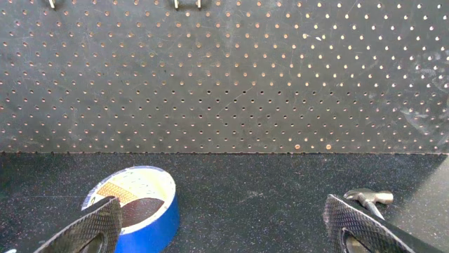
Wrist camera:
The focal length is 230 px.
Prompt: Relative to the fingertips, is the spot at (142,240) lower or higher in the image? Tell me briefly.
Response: In the image, the spot at (142,240) appears lower than the fingertips.

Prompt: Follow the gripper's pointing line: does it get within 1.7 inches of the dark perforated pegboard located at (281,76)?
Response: no

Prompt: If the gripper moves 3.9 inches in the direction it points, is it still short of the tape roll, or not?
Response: yes

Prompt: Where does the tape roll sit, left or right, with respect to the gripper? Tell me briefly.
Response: Going by the photo, left.

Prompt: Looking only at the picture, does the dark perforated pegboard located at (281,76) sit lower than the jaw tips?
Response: No.

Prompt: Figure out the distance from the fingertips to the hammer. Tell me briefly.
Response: The fingertips are 9.7 inches from the hammer.

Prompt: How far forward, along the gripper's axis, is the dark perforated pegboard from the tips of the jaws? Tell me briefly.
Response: 10.0 inches in the pointing direction.

